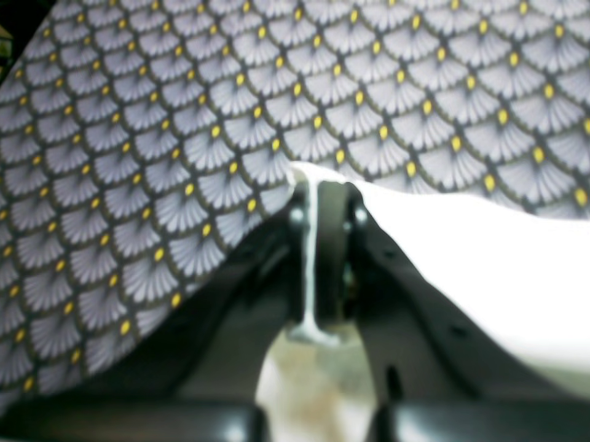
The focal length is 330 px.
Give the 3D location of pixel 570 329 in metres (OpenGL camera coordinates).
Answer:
(0.110, -0.043, -0.124)

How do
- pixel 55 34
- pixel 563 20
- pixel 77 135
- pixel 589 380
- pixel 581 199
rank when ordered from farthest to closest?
1. pixel 55 34
2. pixel 77 135
3. pixel 563 20
4. pixel 581 199
5. pixel 589 380

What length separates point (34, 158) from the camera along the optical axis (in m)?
0.232

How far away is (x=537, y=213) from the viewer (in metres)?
0.147

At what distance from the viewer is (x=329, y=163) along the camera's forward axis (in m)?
0.184

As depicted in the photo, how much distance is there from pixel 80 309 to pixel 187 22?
0.205m

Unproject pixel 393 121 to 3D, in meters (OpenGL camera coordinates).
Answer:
(0.055, 0.055, -0.183)

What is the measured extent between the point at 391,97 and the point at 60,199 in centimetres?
21.0

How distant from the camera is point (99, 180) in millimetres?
215

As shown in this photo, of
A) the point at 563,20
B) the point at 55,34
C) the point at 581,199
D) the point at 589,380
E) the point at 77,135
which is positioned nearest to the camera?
the point at 589,380

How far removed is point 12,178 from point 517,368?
0.287 meters

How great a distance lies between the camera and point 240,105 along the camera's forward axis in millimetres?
211

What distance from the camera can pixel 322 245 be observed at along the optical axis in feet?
0.339

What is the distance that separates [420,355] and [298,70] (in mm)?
193

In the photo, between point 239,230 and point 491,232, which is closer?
point 491,232

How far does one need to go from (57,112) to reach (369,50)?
0.710 ft

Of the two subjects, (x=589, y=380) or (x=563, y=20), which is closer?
(x=589, y=380)

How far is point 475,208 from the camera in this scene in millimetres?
152

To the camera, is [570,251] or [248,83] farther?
[248,83]

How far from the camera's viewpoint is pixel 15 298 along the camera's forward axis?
19.7 cm

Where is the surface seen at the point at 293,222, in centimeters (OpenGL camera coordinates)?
(0.0, 0.0, -9.8)

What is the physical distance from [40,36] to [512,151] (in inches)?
13.67

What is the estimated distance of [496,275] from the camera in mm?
137
